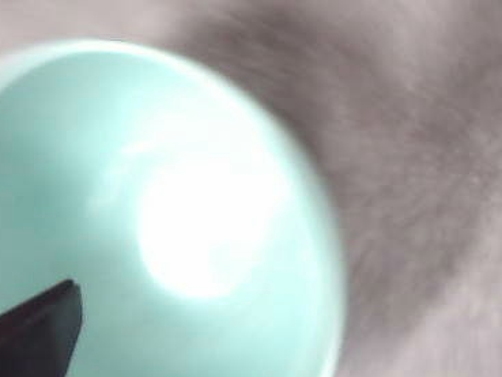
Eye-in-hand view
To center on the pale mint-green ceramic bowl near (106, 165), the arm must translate left.
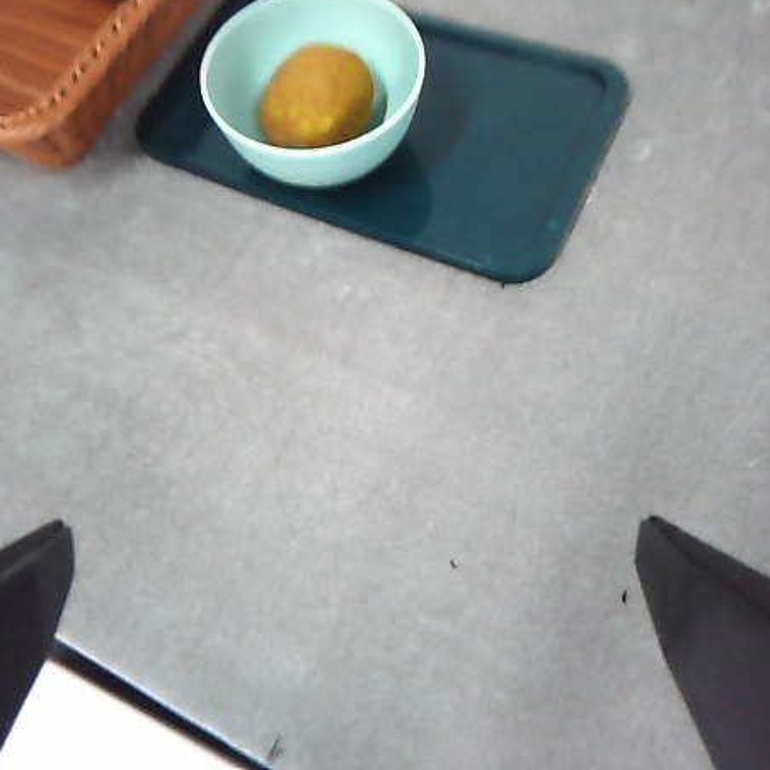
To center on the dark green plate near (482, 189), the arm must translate right.
